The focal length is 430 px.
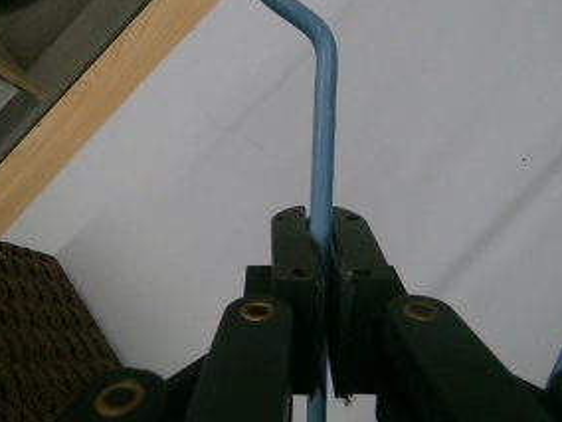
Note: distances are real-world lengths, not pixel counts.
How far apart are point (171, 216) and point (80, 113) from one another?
0.177 meters

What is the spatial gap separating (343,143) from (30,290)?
0.768 ft

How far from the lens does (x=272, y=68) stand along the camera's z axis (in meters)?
0.331

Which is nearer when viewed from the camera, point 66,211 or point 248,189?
point 248,189

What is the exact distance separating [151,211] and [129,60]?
6.84 inches

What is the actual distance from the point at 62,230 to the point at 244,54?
210mm

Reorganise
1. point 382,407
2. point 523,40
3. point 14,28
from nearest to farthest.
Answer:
point 382,407
point 523,40
point 14,28

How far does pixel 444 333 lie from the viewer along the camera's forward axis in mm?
66

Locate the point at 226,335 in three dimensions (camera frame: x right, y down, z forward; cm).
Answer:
(-0.8, 1.9, 6.6)

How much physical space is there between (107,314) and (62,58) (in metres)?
1.281

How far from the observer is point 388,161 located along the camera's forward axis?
0.279 meters

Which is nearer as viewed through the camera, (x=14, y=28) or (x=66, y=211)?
(x=66, y=211)

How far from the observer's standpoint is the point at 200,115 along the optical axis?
0.341 meters

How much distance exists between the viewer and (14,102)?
4.135 feet

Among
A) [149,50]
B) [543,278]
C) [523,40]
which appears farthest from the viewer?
[149,50]

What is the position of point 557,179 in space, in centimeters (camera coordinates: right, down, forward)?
(15.5, -1.8, 24.4)

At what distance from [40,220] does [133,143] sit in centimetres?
10.8

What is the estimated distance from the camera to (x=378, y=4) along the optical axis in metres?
0.316

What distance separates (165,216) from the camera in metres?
0.325

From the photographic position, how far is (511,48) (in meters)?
0.274

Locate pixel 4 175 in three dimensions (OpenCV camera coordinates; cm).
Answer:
(-28.2, -3.6, 43.0)

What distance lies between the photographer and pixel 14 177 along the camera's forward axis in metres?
0.423

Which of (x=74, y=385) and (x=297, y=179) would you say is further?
(x=297, y=179)
